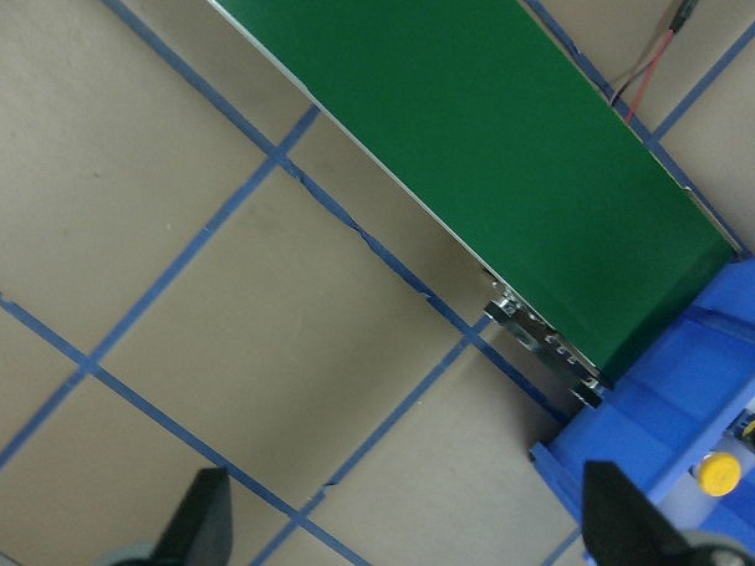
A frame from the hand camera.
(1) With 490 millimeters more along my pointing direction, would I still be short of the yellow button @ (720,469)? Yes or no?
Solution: No
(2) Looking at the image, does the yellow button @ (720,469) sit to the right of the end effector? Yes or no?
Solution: Yes
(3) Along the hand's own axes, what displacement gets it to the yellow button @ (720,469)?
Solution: Right 281 millimeters; down 140 millimeters; forward 295 millimeters
